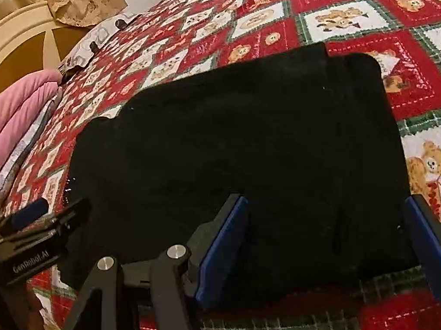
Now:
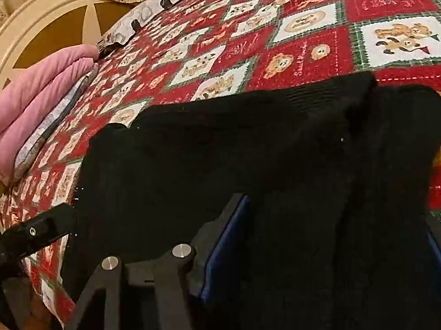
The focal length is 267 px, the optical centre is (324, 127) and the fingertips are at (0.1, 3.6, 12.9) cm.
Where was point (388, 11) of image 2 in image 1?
[327, 2]
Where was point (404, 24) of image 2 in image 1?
[340, 9]
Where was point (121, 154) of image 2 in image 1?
[109, 146]
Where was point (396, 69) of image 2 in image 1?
[333, 42]
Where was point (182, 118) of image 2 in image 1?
[170, 93]
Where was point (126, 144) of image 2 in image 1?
[114, 135]
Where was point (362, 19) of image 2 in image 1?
[305, 10]
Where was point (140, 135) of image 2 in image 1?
[126, 123]
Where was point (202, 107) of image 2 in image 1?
[186, 82]
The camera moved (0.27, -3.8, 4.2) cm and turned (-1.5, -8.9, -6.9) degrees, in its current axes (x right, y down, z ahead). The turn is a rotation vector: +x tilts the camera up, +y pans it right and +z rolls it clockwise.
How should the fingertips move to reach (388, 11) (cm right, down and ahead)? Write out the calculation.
Match in image 1: (327, 2)
Lens distortion: too large to triangulate
Depth ≈ 25.1 cm
Right of the camera ≈ 6.7 cm
Down from the camera ≈ -12.0 cm
Offset = (right, down, depth) − fingertips = (6.7, -12.0, 25.1) − (0.1, 3.6, 12.9) = (6.6, -15.6, 12.2) cm
Is that point where the fingertips would close? no
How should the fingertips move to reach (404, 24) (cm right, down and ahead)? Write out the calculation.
Match in image 1: (340, 9)
Lens distortion: noticeable, but triangulation still works here
Corrected for the turn = (340, 9) rotated by (1.5, 8.9, 6.9) degrees = (398, 3)
Disparity in y = 3 − 24 = -21 px
Pixels from centre = 3 − 127 = -124 px
Depth = (focal length × move down − pixels from centre × move ahead) ÷ disparity = (267 × (-3.8) − (-124) × 4.2) ÷ (-21) = (-1014.6 − (-520.8)) ÷ (-21) = -493.8 ÷ (-21) = 23.5 cm
Right of the camera ≈ 7.8 cm
Down from the camera ≈ -10.0 cm
Offset = (right, down, depth) − fingertips = (7.8, -10.0, 23.5) − (0.1, 3.6, 12.9) = (7.7, -13.6, 10.6) cm
Is that point where the fingertips would close? no
